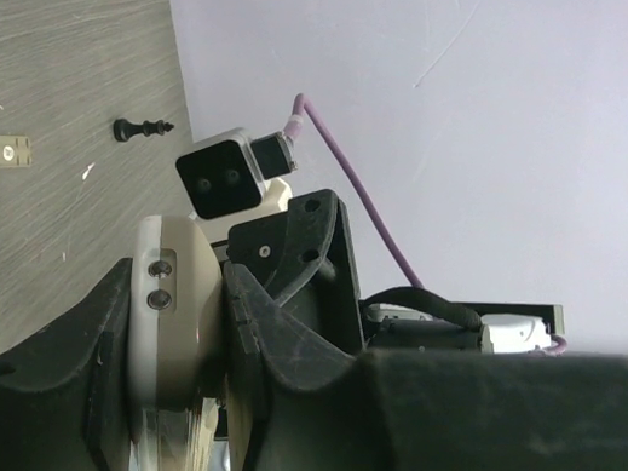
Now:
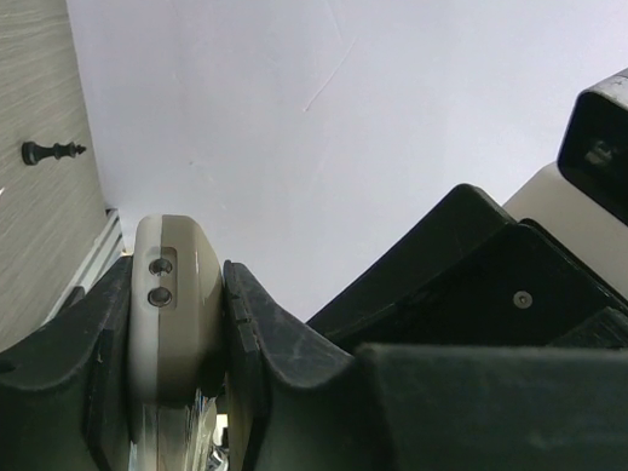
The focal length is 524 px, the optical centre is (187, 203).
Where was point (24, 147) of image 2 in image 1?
[116, 124]
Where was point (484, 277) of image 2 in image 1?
moved
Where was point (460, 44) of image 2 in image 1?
[611, 7]
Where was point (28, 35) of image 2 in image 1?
[124, 15]
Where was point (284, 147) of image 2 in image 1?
[390, 126]
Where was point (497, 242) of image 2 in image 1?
moved
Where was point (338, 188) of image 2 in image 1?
[449, 172]
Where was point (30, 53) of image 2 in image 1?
[126, 33]
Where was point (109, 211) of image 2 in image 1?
hidden
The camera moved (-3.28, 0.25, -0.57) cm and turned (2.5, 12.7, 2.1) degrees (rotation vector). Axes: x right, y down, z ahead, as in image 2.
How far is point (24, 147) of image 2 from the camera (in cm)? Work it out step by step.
Same point in image 1: (116, 124)
Lens distortion: small
Corrected for the turn = (116, 124) rotated by (-2.5, -12.7, -2.1) degrees = (-10, 148)
Disparity in x = -10 - 24 = -34 px
Pixels from centre = -10 - 187 = -197 px
Depth = (focal length * move right - pixels from centre * move ahead) / disparity = (524 * (-3.28) - (-197) * (-0.57)) / (-34) = (-1718.72 - 112.29) / (-34) = -1831.01 / (-34) = 53.9 cm
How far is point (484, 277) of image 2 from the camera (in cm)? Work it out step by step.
Same point in image 1: it moved, so can't triangulate
Estimated depth ~ 18.1 cm
